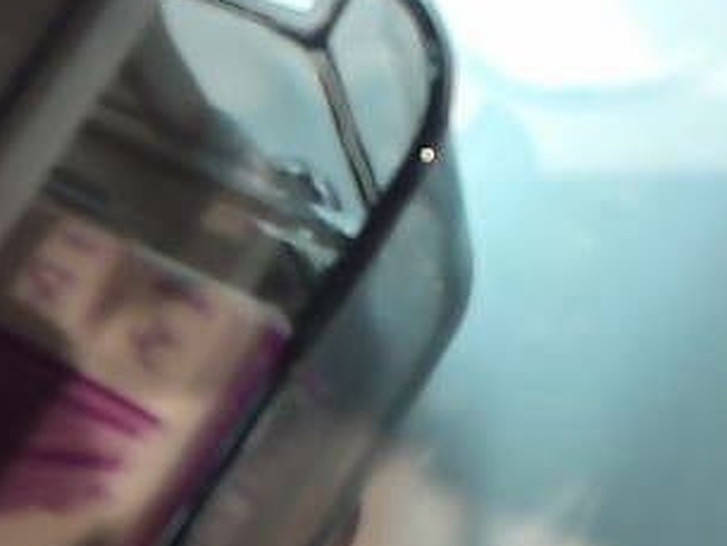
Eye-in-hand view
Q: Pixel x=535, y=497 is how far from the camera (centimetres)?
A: About 17.5 centimetres
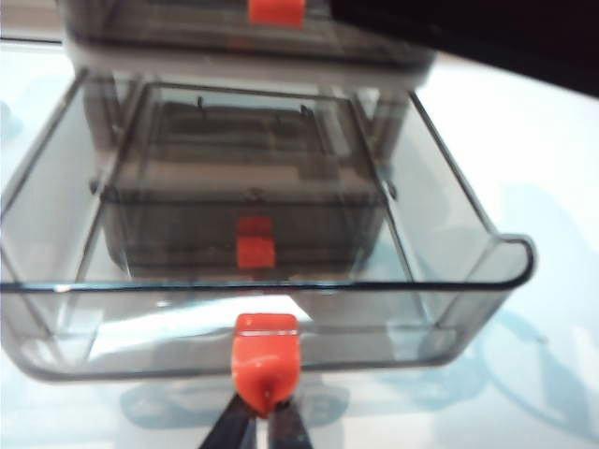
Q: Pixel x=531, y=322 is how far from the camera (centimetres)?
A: About 21.1 centimetres
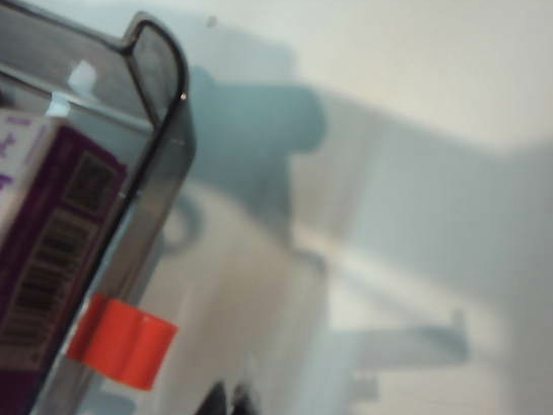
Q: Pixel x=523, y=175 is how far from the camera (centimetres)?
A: About 20.2 centimetres
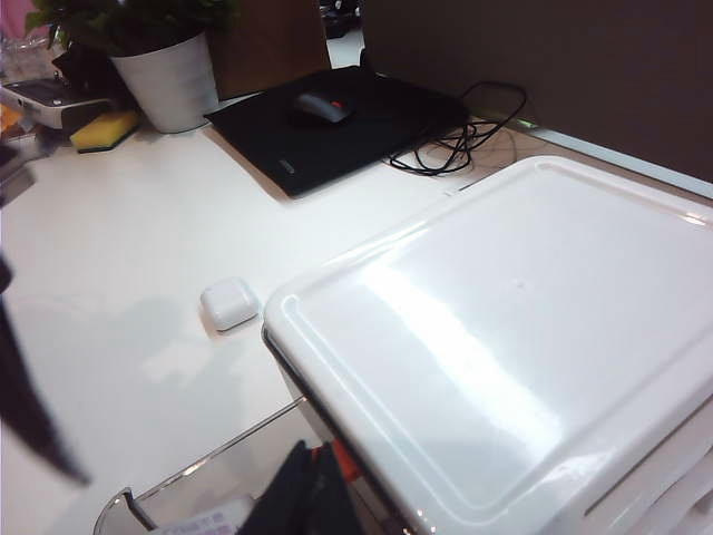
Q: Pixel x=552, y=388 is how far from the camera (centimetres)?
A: About 15.4 centimetres
